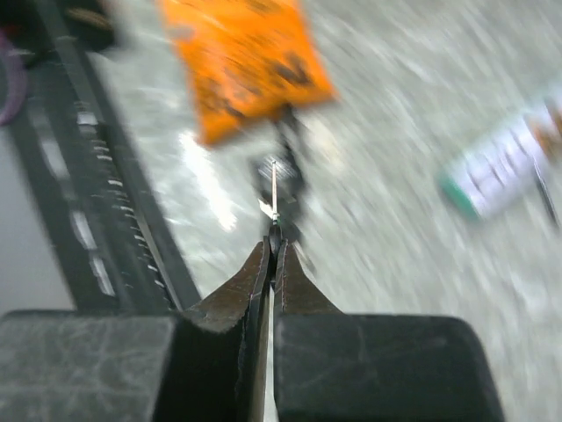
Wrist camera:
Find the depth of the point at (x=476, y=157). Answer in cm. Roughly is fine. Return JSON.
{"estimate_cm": 34}
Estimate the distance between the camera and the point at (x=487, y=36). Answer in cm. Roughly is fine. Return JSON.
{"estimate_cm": 39}
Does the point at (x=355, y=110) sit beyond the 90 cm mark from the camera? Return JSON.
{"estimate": false}
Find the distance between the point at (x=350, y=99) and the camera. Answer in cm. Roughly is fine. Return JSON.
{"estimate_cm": 41}
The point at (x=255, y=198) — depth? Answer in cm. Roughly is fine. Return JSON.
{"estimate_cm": 41}
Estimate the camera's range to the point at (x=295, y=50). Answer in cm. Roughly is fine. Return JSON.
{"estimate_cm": 40}
